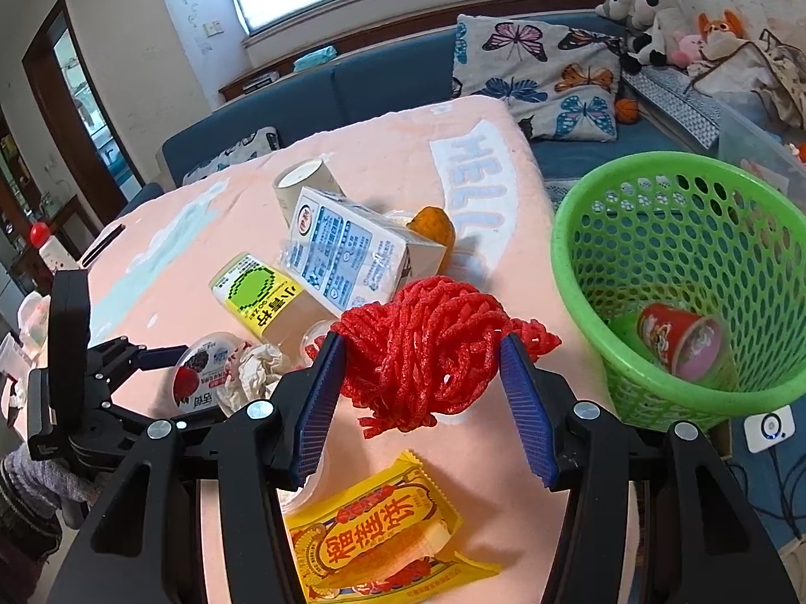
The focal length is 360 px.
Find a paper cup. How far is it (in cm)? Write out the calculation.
Position in the image: (311, 173)
Edge pixels: (278, 203), (330, 172)
Size in pixels = √((330 - 278)² + (203 - 172)²) = 61 px
Actual size ≈ 5.4 cm
Depth = focal length × actual size / size in pixels = 360 × 5.4 / 61 = 31.9 cm
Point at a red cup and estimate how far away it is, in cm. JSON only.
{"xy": [684, 340], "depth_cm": 30.6}
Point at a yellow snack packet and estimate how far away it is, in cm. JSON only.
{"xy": [372, 554], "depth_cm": 10.9}
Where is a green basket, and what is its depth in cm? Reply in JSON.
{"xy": [684, 230], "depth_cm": 32.3}
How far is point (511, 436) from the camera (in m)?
0.173
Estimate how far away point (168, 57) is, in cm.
125.7
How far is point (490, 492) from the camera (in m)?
0.151
